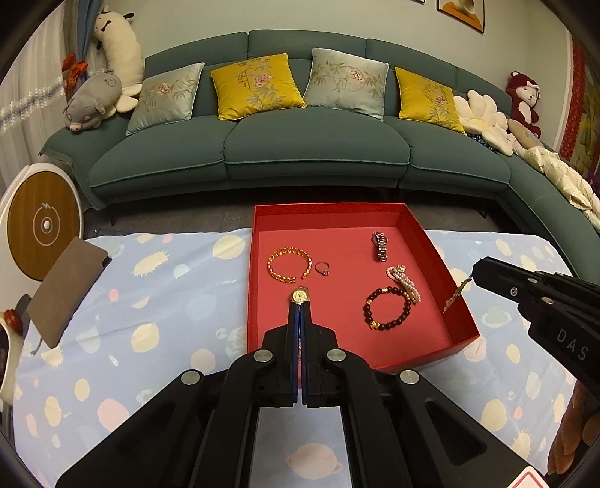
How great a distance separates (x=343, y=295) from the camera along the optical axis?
28.6 cm

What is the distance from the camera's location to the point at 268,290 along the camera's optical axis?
0.941ft

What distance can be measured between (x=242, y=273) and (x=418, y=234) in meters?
0.261

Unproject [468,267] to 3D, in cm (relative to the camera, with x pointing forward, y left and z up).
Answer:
(31.9, -28.3, -2.6)

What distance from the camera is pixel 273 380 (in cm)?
7.1

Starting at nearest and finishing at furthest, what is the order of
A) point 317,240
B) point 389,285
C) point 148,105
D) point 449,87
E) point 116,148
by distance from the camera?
point 389,285 → point 317,240 → point 116,148 → point 148,105 → point 449,87

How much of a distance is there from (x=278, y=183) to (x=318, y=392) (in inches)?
33.89

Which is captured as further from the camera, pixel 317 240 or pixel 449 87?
pixel 449 87

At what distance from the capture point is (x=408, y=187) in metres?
0.935

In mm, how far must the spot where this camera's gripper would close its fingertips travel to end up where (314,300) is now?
152

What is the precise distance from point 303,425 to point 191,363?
0.136m

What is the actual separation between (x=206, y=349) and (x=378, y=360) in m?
0.190

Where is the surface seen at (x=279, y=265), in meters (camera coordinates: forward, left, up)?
(0.315, 0.029, -0.019)

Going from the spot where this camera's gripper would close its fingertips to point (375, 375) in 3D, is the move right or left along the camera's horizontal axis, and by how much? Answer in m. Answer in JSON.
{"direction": "right", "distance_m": 0.027}

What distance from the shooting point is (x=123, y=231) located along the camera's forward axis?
0.951 metres

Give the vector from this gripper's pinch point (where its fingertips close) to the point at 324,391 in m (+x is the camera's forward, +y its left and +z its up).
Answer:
(-0.065, -0.008, -0.011)

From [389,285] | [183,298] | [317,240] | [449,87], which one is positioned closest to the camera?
[183,298]

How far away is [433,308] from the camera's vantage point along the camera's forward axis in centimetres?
26.9

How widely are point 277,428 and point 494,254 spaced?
468 millimetres

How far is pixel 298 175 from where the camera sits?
0.821m

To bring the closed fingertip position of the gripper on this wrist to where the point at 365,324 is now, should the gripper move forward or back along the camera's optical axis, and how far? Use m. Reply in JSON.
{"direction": "forward", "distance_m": 0.127}

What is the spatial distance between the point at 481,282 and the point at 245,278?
0.866 ft

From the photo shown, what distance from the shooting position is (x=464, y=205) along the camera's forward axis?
1.176 metres

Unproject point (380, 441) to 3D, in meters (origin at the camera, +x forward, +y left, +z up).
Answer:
(0.041, -0.020, -0.047)

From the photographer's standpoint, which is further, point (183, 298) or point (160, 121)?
point (160, 121)

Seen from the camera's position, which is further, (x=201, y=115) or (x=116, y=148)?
(x=201, y=115)

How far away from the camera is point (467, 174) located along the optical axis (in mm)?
800
